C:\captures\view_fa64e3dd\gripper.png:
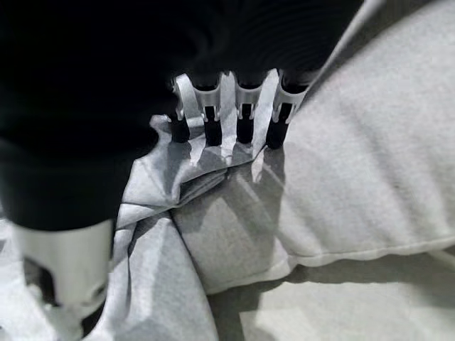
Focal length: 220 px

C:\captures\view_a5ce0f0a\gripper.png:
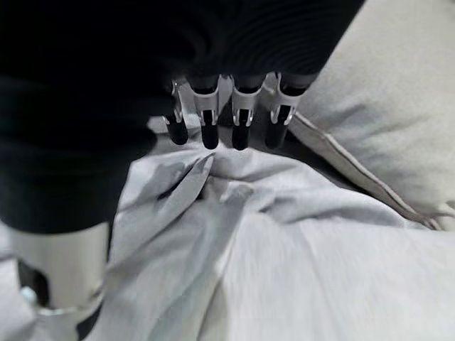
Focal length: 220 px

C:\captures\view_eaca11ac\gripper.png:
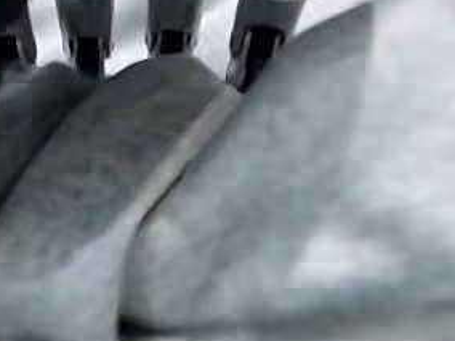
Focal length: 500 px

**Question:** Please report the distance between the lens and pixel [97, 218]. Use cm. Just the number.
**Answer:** 7.6

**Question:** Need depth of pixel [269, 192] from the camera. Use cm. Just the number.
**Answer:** 8.7

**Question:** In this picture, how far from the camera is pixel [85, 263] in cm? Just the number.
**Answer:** 7.5

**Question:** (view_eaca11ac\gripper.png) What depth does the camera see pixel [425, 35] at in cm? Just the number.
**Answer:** 9.7

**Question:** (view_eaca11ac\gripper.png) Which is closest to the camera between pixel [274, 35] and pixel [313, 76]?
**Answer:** pixel [313, 76]

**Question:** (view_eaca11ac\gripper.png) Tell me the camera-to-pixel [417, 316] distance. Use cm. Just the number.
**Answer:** 8.9

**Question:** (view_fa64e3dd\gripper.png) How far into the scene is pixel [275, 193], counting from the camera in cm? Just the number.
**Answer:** 18.1

